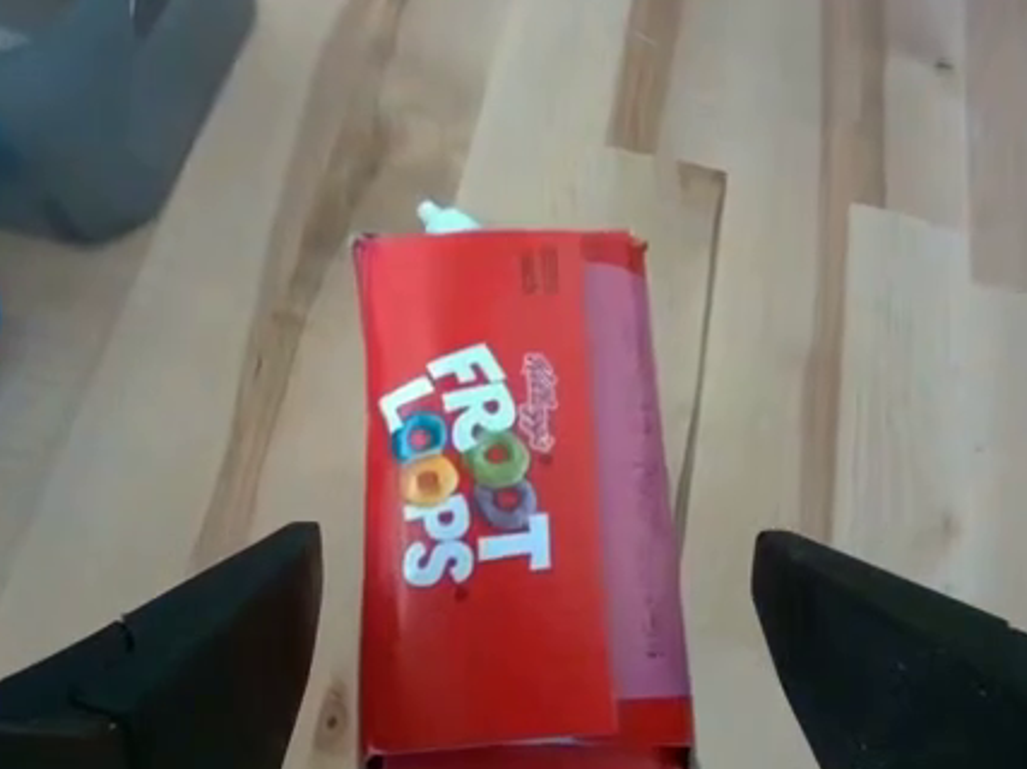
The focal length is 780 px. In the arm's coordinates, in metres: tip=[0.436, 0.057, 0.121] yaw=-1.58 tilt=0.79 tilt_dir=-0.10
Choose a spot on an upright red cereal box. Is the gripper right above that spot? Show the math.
Upright red cereal box: at (518, 573)
Where the gripper would land: (543, 558)
Error right in the image ≈ -0.006 m
Error up in the image ≈ -0.007 m
Image right, in the arm's axes = (cos(yaw), sin(yaw)) = (cos(-1.58), sin(-1.58)) = (-0.009, -1.000)
Image up, in the arm's axes = (-sin(yaw), cos(yaw)) = (1.000, -0.009)
Move = error right × image right + error up × image up = -0.006 × (-0.009, -1.000) + (-0.007) × (1.000, -0.009) = (-0.007, 0.006) m
Target = tip + move = (0.436, 0.057) + (-0.007, 0.006) = (0.429, 0.063) m
Length of the move = √((-0.007)² + 0.006²) = 0.009 m
Lined up (within 0.02 m)? 0.009 < 0.02, so yes
